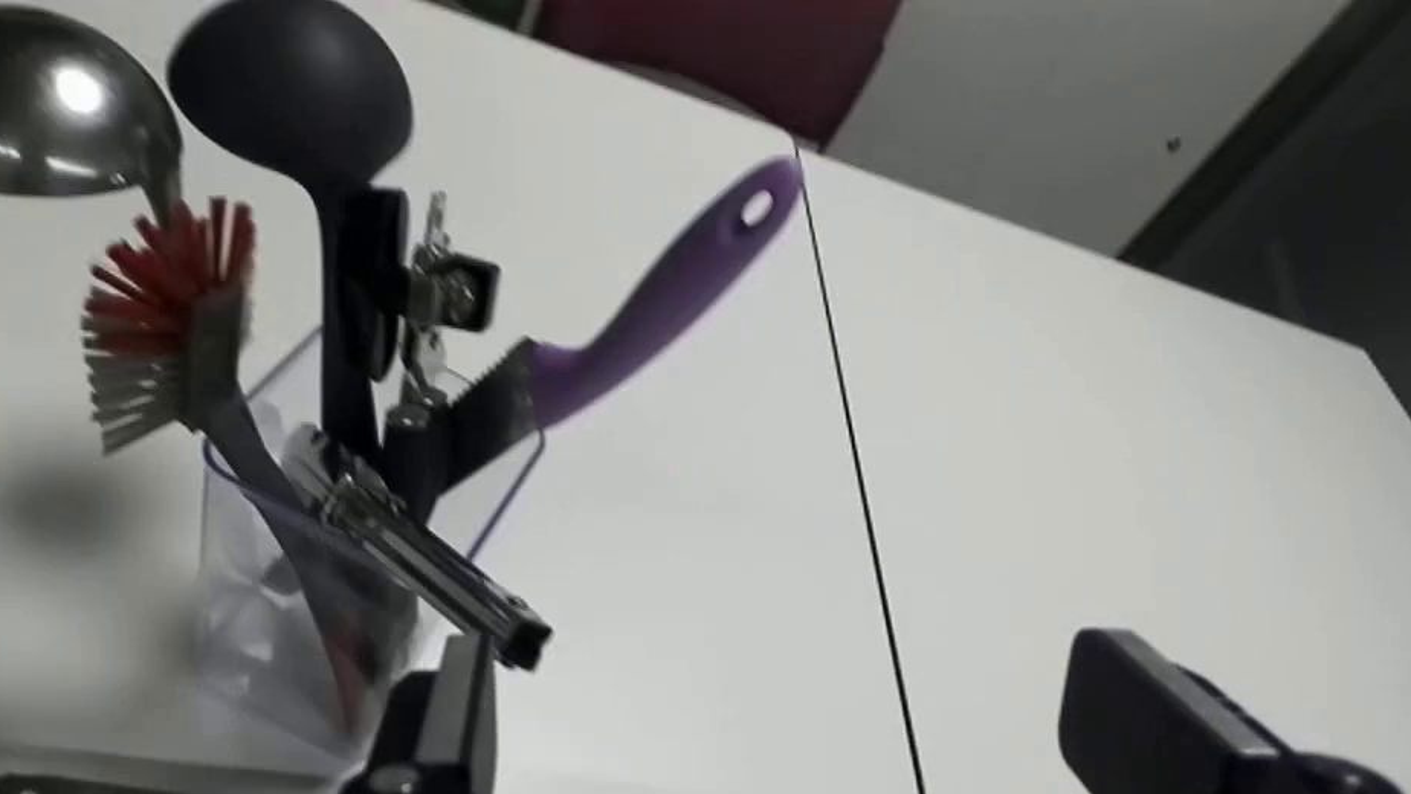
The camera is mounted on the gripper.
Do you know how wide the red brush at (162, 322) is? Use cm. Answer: 4.8 centimetres
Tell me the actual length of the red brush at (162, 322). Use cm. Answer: 7.3 centimetres
